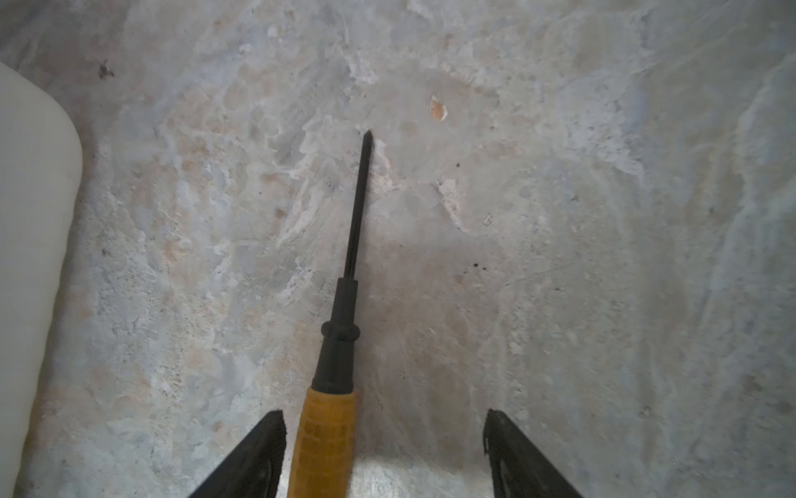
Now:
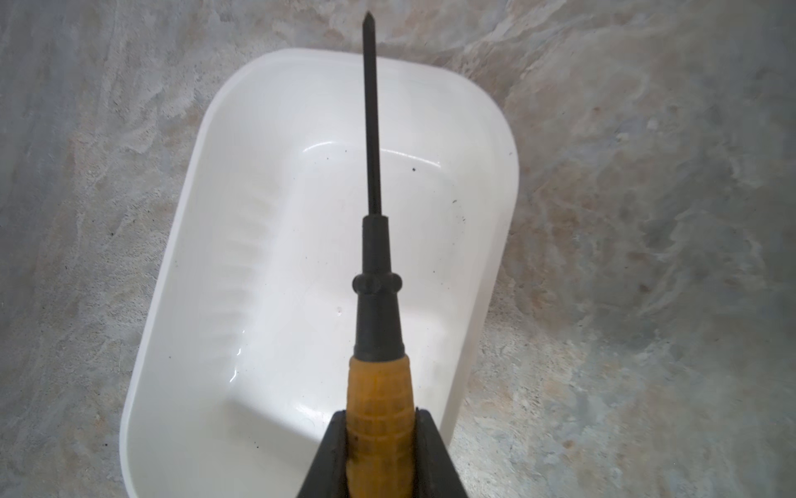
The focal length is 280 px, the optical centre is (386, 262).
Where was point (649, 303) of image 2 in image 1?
[288, 227]
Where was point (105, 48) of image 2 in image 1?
out of view
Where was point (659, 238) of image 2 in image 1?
[291, 151]
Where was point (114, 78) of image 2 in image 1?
out of view
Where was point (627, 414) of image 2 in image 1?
[276, 368]
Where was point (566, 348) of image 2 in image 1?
[207, 303]
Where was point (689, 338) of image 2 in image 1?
[330, 259]
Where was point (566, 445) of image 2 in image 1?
[215, 428]
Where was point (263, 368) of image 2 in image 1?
out of view
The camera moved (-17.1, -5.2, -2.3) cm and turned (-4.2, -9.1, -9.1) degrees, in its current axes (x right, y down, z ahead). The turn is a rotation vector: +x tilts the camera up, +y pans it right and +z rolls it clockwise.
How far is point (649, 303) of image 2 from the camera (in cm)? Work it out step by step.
In image 1: (288, 227)
Lens distortion: small
Without the rotation = (288, 227) rotated by (4.2, 9.1, 9.1) degrees = (343, 197)
Shift in x = 343 - 649 = -306 px
Pixels from centre = 343 - 386 = -43 px
Depth = (focal length × move right - pixels from centre × move ahead) / shift = (280 × (-17.1) - (-43) × (-2.3)) / (-306) = (-4788 - 98.9) / (-306) = -4886.9 / (-306) = 16.0 cm
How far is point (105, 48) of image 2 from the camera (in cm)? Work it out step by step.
In image 1: out of view, so can't triangulate
Depth by eye ≈ 27.1 cm
